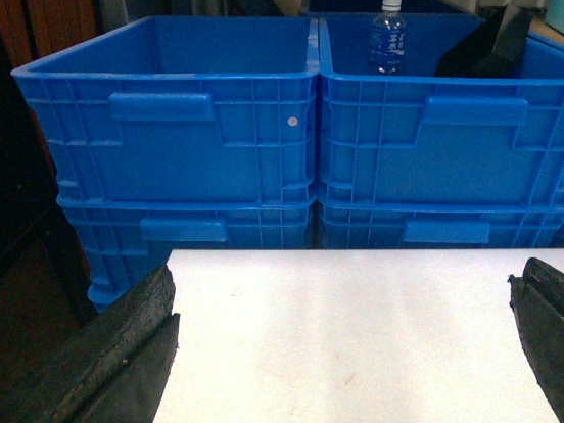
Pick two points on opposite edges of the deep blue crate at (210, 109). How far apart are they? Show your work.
Real size ≈ 29.5 cm
Edge pixels: (31, 106), (314, 111)
Size in the image = sqrt((314 - 31)^2 + (111 - 106)^2) = 283 px
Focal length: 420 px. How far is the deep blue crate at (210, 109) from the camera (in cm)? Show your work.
Distance from the camera = focal length * real size / size in the image = 420 * 29.5 / 283 = 43.8 cm
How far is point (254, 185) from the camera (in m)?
0.47
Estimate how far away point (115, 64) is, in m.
0.61
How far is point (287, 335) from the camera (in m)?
0.39
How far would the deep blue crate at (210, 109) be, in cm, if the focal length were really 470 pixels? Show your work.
Distance from the camera = focal length * real size / size in the image = 470 * 29.5 / 283 = 49.0 cm
